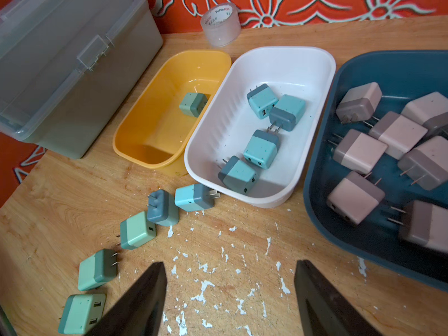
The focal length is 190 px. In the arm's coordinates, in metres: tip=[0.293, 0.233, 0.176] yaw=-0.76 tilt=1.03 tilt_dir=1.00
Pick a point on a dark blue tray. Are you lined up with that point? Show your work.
Dark blue tray: at (403, 63)
Spot straight below the gripper: (270, 280)
Gap right in the image ~ 0.201 m
Gap up in the image ~ 0.225 m
Image right, in the arm's axes = (cos(yaw), sin(yaw)) = (cos(-0.76), sin(-0.76)) = (0.725, -0.689)
Image up, in the arm's axes = (-sin(yaw), cos(yaw)) = (0.689, 0.725)
Move = gap right * image right + gap up * image up = 0.201 * (0.725, -0.689) + 0.225 * (0.689, 0.725) = (0.301, 0.025) m
Goal = tip + move = (0.293, 0.233) + (0.301, 0.025) = (0.594, 0.258) m
Length of the move = sqrt(0.301**2 + 0.025**2) = 0.302 m
Lined up (within 0.02 m)? 0.302 >= 0.02, so no
